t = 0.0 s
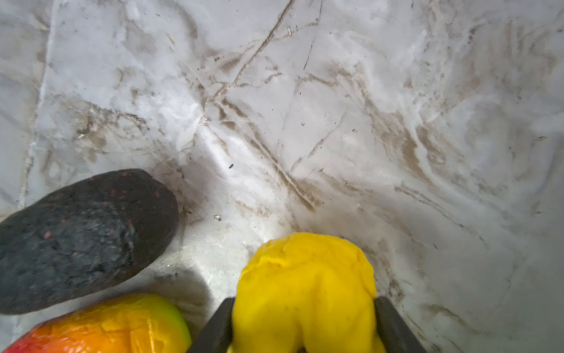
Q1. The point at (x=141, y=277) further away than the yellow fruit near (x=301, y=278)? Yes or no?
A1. Yes

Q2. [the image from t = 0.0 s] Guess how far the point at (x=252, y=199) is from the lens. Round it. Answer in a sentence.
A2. The point at (x=252, y=199) appears at a camera distance of 6 inches.

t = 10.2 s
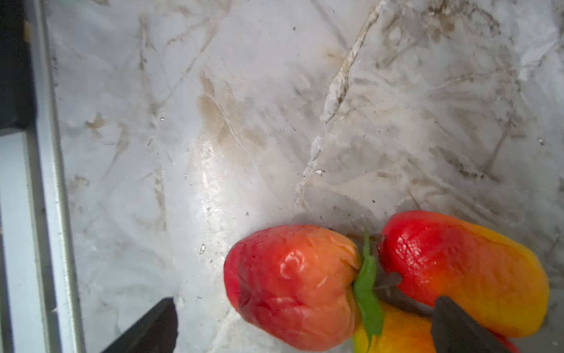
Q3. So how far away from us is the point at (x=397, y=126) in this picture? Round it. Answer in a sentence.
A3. The point at (x=397, y=126) is at a depth of 6 inches.

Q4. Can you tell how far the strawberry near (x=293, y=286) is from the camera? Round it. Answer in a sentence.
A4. The strawberry near (x=293, y=286) appears at a camera distance of 4 inches.

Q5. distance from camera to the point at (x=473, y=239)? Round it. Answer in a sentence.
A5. The estimated depth of the point at (x=473, y=239) from the camera is 4 inches.

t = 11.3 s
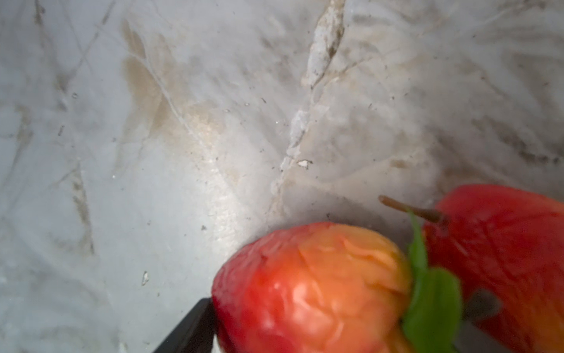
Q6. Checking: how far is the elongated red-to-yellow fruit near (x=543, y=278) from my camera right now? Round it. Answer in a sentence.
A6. The elongated red-to-yellow fruit near (x=543, y=278) is at a depth of 2 inches.

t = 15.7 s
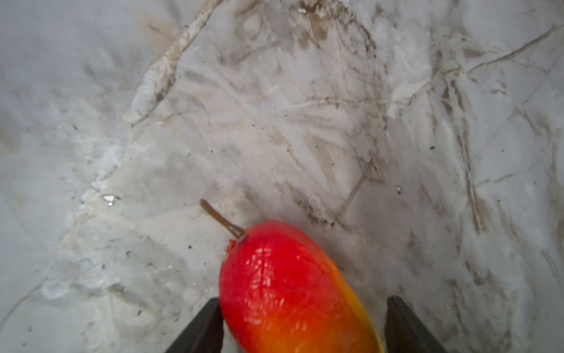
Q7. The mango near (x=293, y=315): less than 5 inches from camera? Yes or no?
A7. Yes

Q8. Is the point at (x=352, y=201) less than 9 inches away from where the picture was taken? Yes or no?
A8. Yes

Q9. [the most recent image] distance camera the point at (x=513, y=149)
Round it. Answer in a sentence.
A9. Looking through the camera, the point at (x=513, y=149) is about 5 inches away.

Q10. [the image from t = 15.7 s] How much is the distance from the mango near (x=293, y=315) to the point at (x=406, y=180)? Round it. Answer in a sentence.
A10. The distance from the mango near (x=293, y=315) to the point at (x=406, y=180) is 3 inches.

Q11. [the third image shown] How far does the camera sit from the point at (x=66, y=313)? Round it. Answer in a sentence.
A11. The point at (x=66, y=313) has a depth from the camera of 5 inches.

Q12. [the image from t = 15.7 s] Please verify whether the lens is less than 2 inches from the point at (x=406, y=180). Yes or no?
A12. No

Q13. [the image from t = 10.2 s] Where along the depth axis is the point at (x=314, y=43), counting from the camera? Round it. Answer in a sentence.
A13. The photo places the point at (x=314, y=43) at a depth of 6 inches.

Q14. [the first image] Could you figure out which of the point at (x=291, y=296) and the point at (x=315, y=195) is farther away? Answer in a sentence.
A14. When the point at (x=291, y=296) and the point at (x=315, y=195) are compared by camera distance, the farther is the point at (x=315, y=195).

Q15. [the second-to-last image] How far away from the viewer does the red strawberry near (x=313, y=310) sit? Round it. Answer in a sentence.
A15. The estimated depth of the red strawberry near (x=313, y=310) from the camera is 3 inches.

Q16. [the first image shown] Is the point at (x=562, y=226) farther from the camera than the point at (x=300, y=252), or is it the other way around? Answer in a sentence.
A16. Ranking the point at (x=562, y=226) and the point at (x=300, y=252) by depth, the farther comes out as the point at (x=562, y=226).

